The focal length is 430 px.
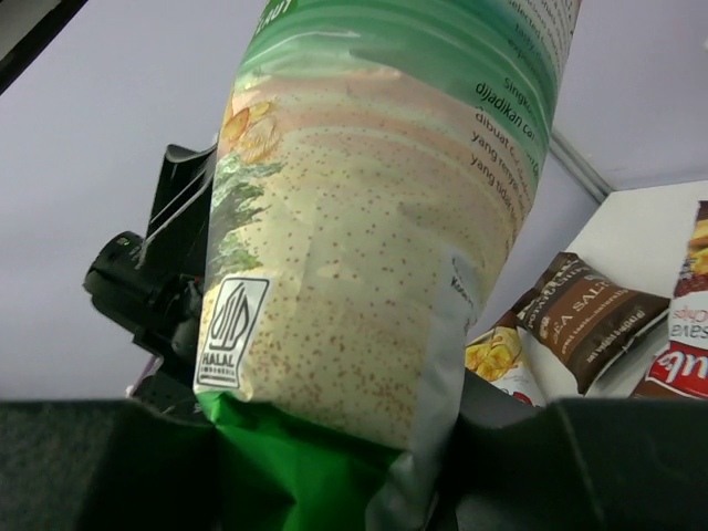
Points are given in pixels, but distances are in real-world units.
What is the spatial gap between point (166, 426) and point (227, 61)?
0.82 metres

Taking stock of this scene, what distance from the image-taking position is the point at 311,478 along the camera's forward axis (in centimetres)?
6.1

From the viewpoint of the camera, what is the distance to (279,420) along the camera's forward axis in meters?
0.06

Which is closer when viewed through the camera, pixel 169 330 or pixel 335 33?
pixel 335 33

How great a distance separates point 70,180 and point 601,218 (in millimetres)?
962

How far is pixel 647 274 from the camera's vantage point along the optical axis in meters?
0.64

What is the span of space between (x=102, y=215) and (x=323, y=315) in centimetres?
79.1

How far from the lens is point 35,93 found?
687mm

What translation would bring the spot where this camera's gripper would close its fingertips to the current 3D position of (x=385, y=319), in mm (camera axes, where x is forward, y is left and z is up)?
(-78, -6, 11)

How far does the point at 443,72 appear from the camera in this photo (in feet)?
0.30

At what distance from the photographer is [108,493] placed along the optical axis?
0.03 metres

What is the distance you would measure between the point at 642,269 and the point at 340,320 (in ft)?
2.42

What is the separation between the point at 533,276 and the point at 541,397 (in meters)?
0.36

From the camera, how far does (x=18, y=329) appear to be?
28.20 inches

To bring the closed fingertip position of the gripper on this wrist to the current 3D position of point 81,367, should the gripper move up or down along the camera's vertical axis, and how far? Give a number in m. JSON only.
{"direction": "down", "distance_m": 0.149}

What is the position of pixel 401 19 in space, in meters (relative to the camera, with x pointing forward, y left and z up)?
(0.091, -0.009, 0.053)

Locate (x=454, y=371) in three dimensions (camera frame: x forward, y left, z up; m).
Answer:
(0.077, -0.017, -0.018)

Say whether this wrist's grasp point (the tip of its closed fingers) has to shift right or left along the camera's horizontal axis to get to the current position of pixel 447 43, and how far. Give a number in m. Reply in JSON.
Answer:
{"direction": "right", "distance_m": 0.021}

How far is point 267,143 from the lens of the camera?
0.09 m

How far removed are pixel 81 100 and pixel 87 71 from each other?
0.05 metres

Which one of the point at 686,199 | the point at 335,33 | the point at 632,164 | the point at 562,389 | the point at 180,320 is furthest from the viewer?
the point at 632,164

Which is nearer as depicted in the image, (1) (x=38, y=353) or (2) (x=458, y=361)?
(2) (x=458, y=361)

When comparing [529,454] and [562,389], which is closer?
[529,454]

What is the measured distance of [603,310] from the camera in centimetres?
57.8

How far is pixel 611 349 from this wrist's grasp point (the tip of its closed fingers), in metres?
0.52

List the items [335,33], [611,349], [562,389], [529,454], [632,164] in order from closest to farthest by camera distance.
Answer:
[529,454] → [335,33] → [611,349] → [562,389] → [632,164]

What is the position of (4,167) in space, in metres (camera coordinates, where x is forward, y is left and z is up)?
(0.690, 0.570, 0.166)
